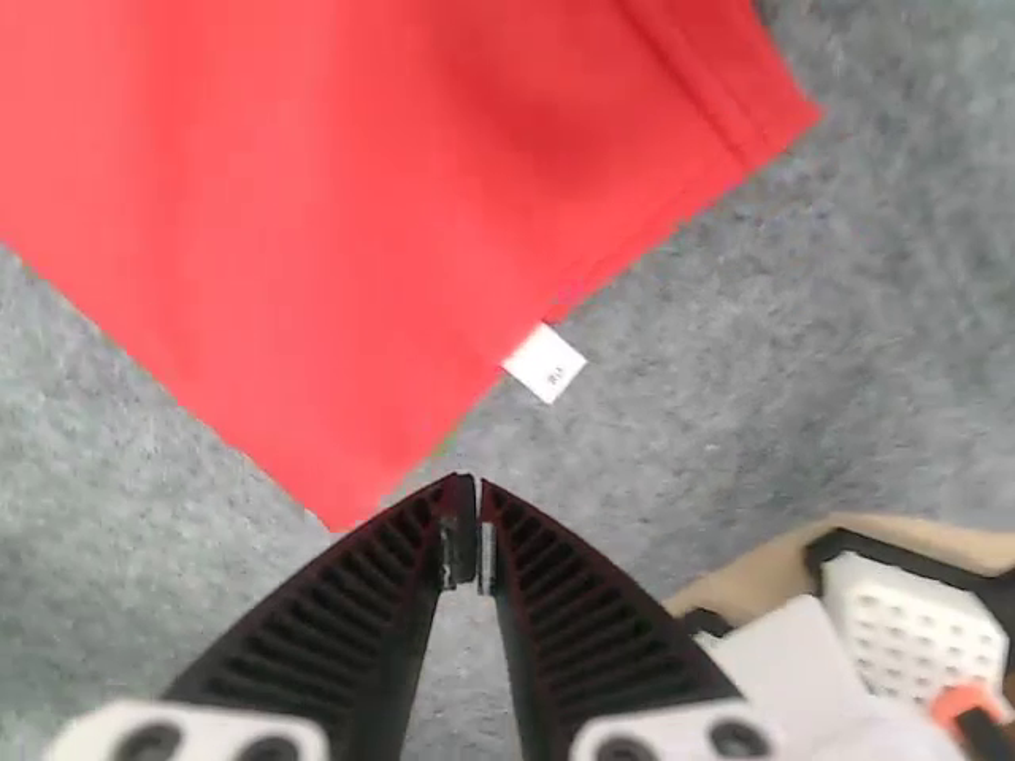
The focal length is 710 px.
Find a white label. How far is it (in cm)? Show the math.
Position in the image: (544, 363)
Edges: (523, 344), (568, 384)
Span in the image = √((568 − 523)² + (384 − 344)²) = 60 px
True span ≈ 1.9 cm
Depth = focal length × true span ÷ span in the image = 710 × 1.9 ÷ 60 = 22.5 cm
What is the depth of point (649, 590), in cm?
24.5
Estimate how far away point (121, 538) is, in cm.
24.2
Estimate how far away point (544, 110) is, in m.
0.173
